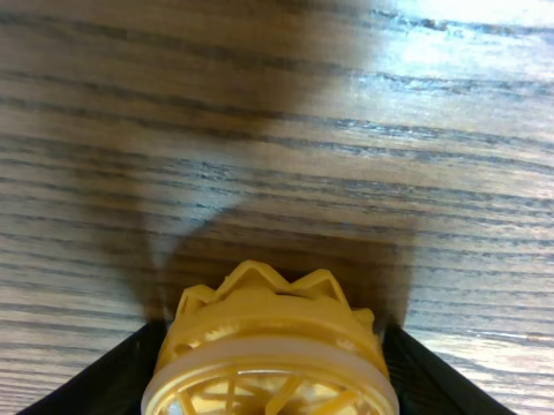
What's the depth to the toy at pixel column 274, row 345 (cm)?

The camera sees the toy at pixel column 274, row 345 at a depth of 6.6 centimetres.

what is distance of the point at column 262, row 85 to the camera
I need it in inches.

From the viewpoint of this photo, the point at column 262, row 85 is 2.4 inches away.

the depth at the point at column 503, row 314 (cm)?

The z-distance from the camera to the point at column 503, row 314 is 8.9 centimetres.

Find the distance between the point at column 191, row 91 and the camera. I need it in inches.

Relative to the camera, the point at column 191, row 91 sits at a depth of 2.4 inches.

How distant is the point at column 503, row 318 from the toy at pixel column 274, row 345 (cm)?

The Euclidean distance from the toy at pixel column 274, row 345 to the point at column 503, row 318 measures 6.0 centimetres.

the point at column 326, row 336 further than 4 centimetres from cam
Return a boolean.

True

